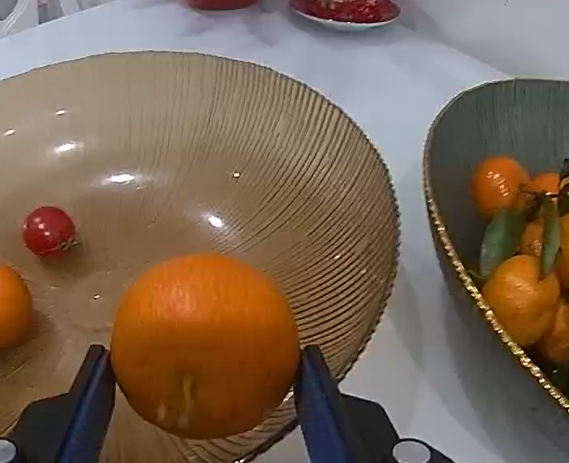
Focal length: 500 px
**For the log: distance between the orange located at (206, 343) and the spot at (80, 14)?**
59.5 centimetres.

**Work out how far the orange located at (206, 343) is from the camera's viewpoint.**
9.9 centimetres.

**What is the Euclidean distance between the spot at (331, 265) and the spot at (152, 0)?**
51.9 centimetres.

